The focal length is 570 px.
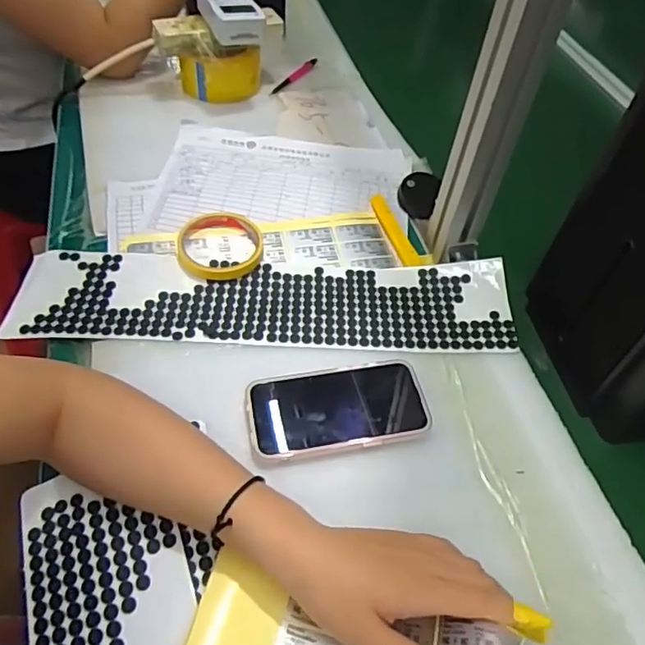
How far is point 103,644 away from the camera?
0.367 meters

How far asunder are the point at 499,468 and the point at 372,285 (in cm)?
22.4

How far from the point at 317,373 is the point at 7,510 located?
2.235 ft

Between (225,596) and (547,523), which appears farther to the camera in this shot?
(547,523)

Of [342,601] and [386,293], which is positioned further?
[386,293]

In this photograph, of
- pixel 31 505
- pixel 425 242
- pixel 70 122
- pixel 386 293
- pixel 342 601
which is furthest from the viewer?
pixel 70 122

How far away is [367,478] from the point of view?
455 millimetres

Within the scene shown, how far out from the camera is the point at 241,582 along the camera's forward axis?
0.392 metres

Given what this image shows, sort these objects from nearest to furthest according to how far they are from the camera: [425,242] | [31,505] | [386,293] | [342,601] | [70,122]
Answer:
[342,601] → [31,505] → [386,293] → [425,242] → [70,122]

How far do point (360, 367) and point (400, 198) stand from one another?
0.261 meters

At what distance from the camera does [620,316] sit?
46.4 cm

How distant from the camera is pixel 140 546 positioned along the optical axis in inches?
16.00

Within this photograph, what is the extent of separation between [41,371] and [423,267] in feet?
1.222

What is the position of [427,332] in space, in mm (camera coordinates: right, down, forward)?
(101, 10, 551)

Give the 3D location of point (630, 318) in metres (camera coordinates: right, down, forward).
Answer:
(0.246, -0.003, 0.455)

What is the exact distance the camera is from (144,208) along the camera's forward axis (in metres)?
0.632

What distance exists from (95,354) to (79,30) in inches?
19.29

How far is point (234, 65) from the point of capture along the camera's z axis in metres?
0.781

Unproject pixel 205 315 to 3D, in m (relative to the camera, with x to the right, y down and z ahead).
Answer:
(-0.113, -0.007, 0.549)

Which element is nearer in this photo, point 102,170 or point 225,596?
point 225,596

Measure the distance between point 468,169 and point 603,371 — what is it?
8.84 inches

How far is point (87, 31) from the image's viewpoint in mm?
756

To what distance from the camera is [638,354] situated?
0.449 meters
